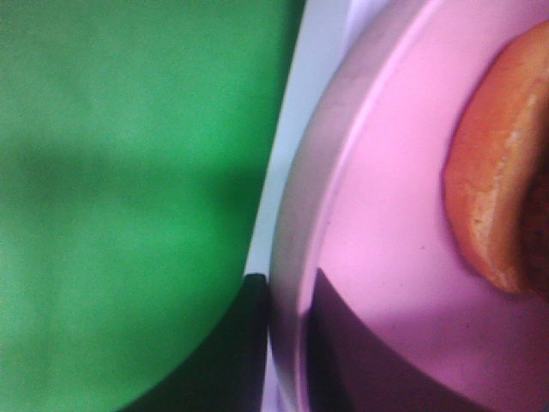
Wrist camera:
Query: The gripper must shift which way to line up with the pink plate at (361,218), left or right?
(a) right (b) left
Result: (a)
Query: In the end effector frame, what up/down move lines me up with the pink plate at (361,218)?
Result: up: 1.6 cm
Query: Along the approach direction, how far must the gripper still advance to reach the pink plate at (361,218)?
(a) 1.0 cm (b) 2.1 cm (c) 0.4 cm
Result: (b)
